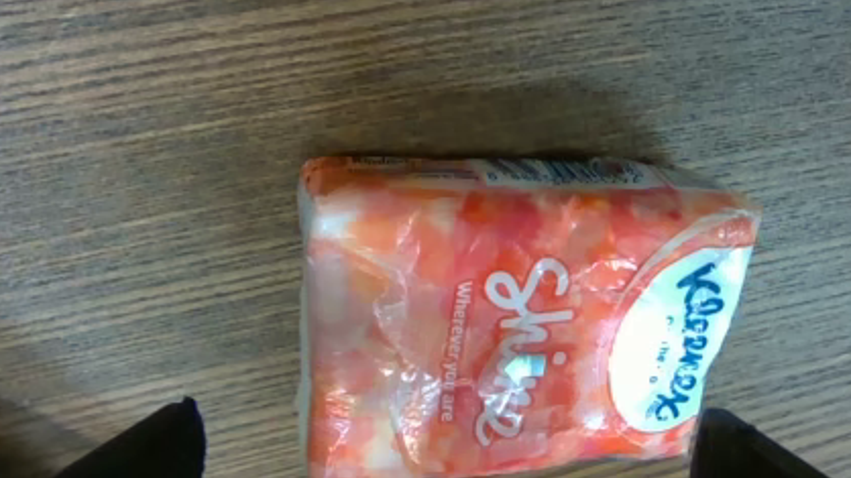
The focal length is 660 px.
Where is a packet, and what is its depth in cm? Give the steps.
Pixel: (524, 281)
Edge pixels: (302, 323), (727, 323)
Span in the image = 727 − 302 = 425 px
Real span ≈ 7.2 cm
Distance = focal length × real span ÷ span in the image = 660 × 7.2 ÷ 425 = 11.2 cm
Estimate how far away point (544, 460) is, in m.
0.11
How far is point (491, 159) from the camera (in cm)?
12.2
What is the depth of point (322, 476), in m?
0.11
